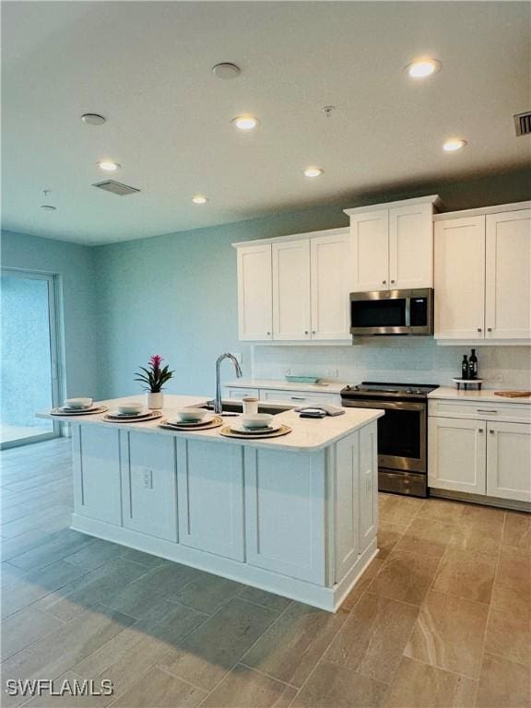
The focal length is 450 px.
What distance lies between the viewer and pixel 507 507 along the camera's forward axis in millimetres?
3588

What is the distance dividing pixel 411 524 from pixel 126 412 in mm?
2200

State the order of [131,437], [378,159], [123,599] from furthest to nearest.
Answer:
[378,159]
[131,437]
[123,599]

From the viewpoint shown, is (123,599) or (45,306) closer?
(123,599)

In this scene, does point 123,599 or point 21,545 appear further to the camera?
point 21,545

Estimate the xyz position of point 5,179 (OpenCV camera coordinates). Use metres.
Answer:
(-2.19, -1.48, 3.81)

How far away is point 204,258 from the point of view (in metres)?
5.64

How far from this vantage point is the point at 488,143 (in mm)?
3184

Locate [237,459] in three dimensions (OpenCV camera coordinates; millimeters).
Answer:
(-156, 585, 2498)

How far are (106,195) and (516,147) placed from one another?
3.54 metres

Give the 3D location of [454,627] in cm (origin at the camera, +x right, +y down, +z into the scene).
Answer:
(90, 130, 215)

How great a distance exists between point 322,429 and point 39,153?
2.84 meters

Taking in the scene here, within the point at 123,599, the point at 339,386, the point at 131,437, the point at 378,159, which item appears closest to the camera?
the point at 123,599

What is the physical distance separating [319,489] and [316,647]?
2.21ft

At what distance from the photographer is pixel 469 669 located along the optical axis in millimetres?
1879

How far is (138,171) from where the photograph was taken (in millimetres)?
3658

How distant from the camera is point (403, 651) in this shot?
1986 mm

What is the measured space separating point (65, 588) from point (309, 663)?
4.72ft

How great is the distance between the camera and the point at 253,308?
16.0ft

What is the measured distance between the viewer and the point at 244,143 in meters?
3.13

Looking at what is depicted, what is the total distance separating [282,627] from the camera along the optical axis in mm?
2145

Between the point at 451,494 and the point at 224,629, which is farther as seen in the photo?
the point at 451,494

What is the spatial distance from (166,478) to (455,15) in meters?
2.75
